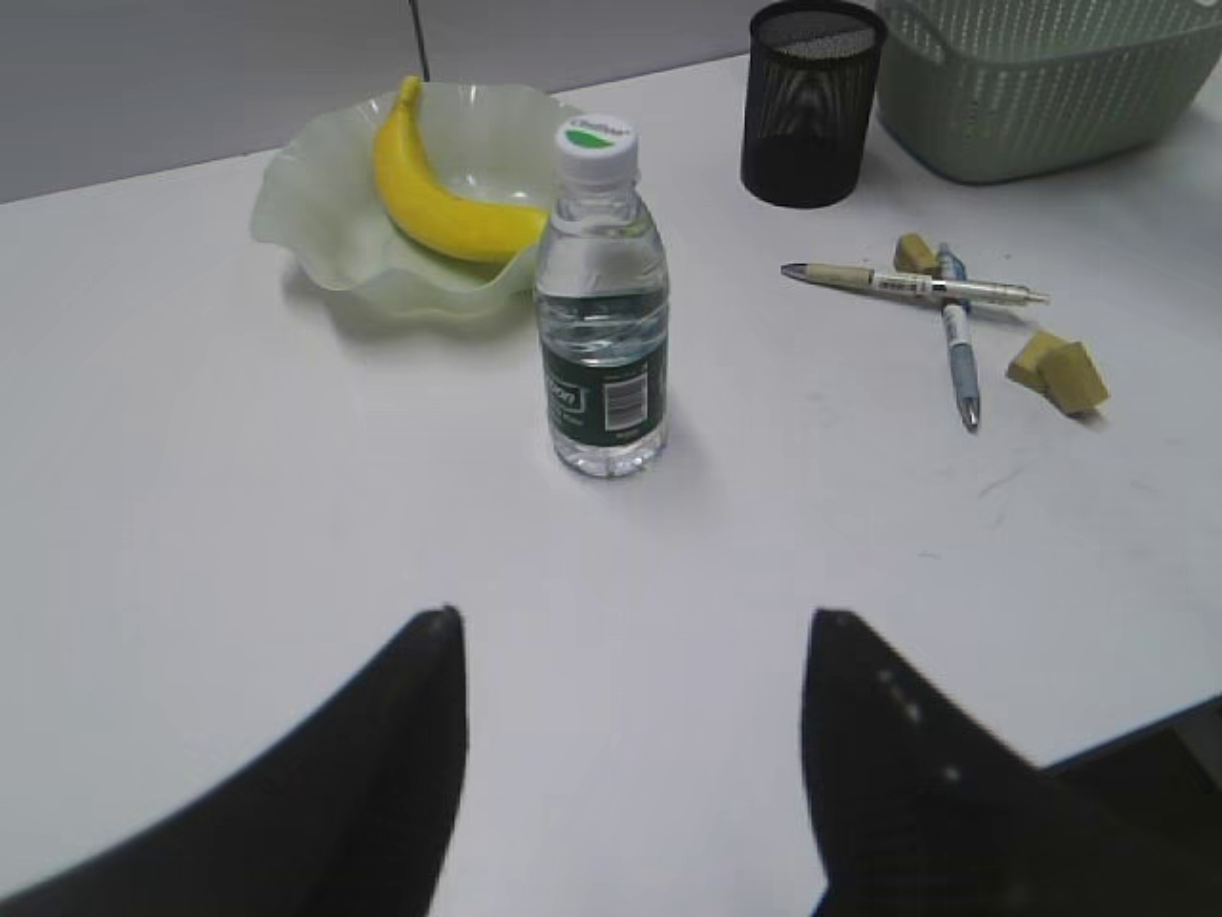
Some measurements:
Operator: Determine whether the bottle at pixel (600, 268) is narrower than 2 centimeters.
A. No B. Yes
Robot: A.
